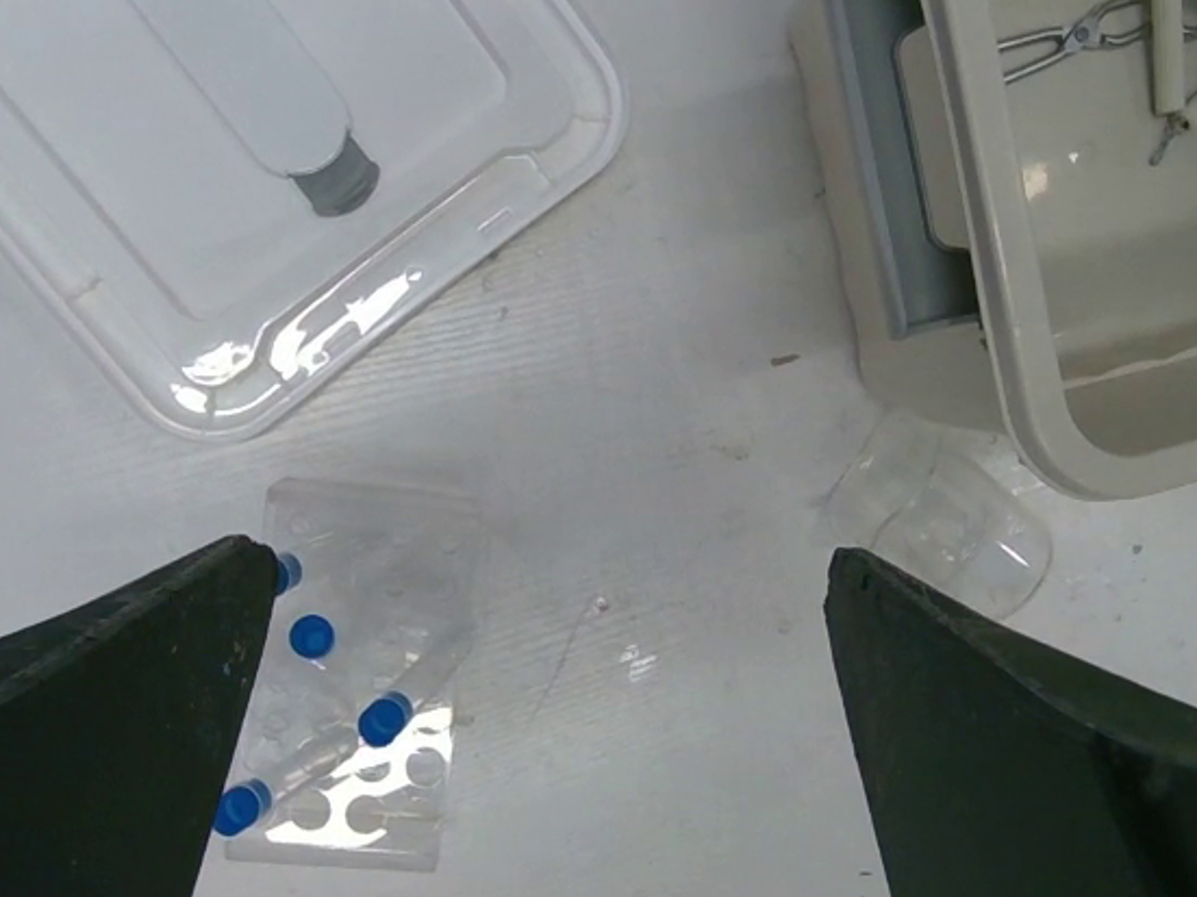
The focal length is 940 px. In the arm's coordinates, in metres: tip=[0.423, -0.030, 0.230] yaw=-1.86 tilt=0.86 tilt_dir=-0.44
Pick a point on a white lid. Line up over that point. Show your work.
White lid: pixel (144, 77)
Going straight down, the gripper lands at: (475, 478)
Error right in the picture ≈ -0.120 m
Error up in the picture ≈ 0.146 m
Picture right, in the arm's axes = (cos(yaw), sin(yaw)) = (cos(-1.86), sin(-1.86)) = (-0.285, -0.958)
Picture up, in the arm's axes = (-sin(yaw), cos(yaw)) = (0.958, -0.285)
Move = error right * picture right + error up * picture up = -0.120 * (-0.285, -0.958) + 0.146 * (0.958, -0.285) = (0.174, 0.073) m
New position = tip + move = (0.423, -0.030) + (0.174, 0.073) = (0.597, 0.043) m
Distance to move = sqrt(0.174^2 + 0.073^2) = 0.189 m
Lined up to begin with (within 0.02 m)? 0.189 >= 0.02, so no
